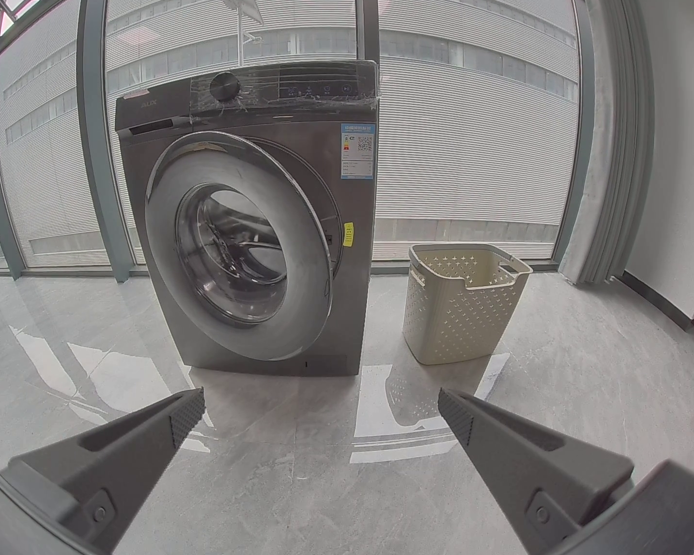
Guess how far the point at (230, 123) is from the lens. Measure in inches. Estimated at 16.1 in.
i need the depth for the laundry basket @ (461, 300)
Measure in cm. The camera is 70.6 cm from the laundry basket @ (461, 300).
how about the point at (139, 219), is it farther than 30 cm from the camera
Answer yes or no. yes
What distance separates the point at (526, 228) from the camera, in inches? That's 58.3 in.
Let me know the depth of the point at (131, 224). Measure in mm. 1187 mm, roughly.
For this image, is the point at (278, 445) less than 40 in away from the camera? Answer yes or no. yes
